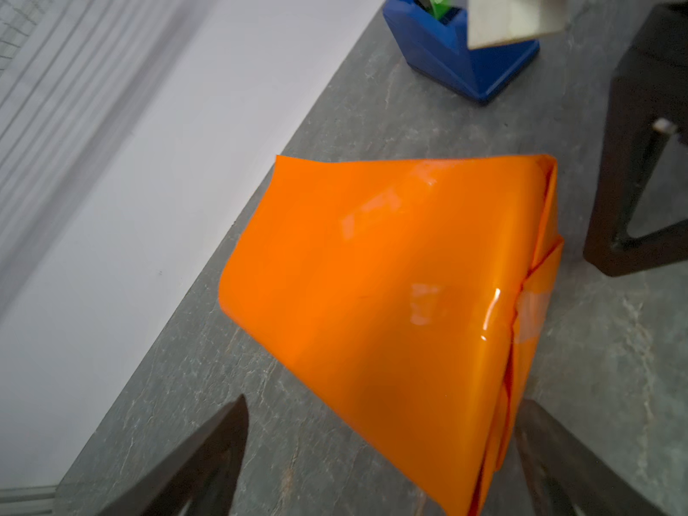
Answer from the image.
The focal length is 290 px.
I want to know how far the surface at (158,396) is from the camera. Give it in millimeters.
428 millimeters

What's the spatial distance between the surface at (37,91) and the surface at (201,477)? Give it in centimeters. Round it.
50 centimeters

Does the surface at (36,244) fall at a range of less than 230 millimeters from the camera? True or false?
False

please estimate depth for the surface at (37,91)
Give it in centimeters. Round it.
38 centimeters

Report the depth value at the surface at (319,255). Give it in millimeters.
181 millimeters

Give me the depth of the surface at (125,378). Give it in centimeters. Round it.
54 centimeters

